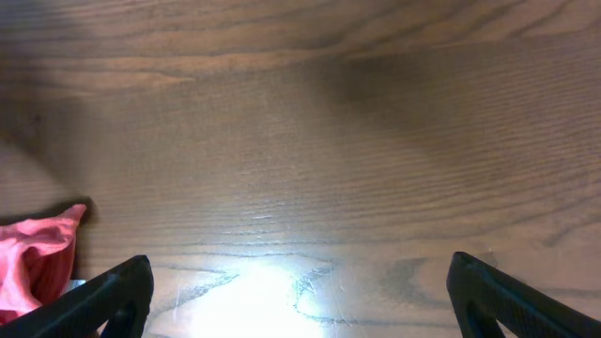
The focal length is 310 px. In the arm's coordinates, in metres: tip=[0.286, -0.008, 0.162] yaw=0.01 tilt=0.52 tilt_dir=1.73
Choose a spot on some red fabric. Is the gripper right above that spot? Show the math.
Red fabric: at (36, 239)
Where the gripper would land: (314, 224)
Error right in the image ≈ -0.242 m
Error up in the image ≈ -0.017 m
Image right, in the arm's axes = (cos(yaw), sin(yaw)) = (cos(0.01), sin(0.01)) = (1.000, 0.010)
Image up, in the arm's axes = (-sin(yaw), cos(yaw)) = (-0.010, 1.000)
Move = error right × image right + error up × image up = -0.242 × (1.000, 0.010) + (-0.017) × (-0.010, 1.000) = (-0.242, -0.019) m
New position = tip + move = (0.286, -0.008) + (-0.242, -0.019) = (0.044, -0.027) m
Length of the move = √((-0.242)² + (-0.019)²) = 0.243 m
Lined up (within 0.02 m)? 0.243 ≥ 0.02, so no
